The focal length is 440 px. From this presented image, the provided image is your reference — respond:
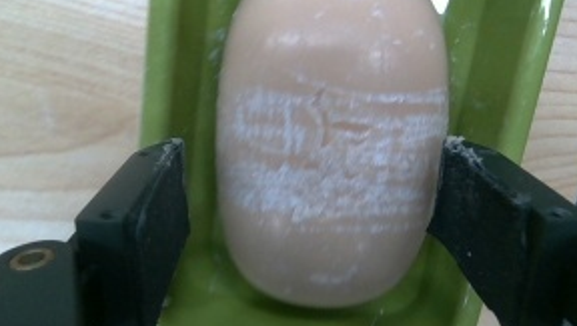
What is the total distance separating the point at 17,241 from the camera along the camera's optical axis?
0.485ft

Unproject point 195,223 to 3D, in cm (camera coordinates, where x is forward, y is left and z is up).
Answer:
(12.0, 2.6, -1.7)

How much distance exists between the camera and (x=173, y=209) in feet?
0.282

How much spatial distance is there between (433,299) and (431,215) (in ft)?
0.130

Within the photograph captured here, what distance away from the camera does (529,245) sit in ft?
0.236

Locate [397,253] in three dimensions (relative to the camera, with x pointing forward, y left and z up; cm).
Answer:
(9.6, -2.4, -2.0)

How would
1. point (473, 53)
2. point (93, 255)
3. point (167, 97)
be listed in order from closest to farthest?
point (93, 255)
point (167, 97)
point (473, 53)

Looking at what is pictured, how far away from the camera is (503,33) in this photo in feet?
0.365

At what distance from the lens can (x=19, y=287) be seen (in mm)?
59

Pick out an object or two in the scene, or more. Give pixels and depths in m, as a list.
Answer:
- peach-coloured soap bar (331, 69): 0.082 m
- green soap dish (543, 17): 0.100 m

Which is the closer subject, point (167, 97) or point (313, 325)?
point (167, 97)

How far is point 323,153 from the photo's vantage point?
8.6 centimetres

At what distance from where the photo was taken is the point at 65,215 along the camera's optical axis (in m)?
0.146

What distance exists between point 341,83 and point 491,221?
3.8 cm

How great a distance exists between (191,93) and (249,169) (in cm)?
2.6

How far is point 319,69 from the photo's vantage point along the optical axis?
0.082 m

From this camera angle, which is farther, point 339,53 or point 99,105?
point 99,105

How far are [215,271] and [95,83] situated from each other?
0.231ft
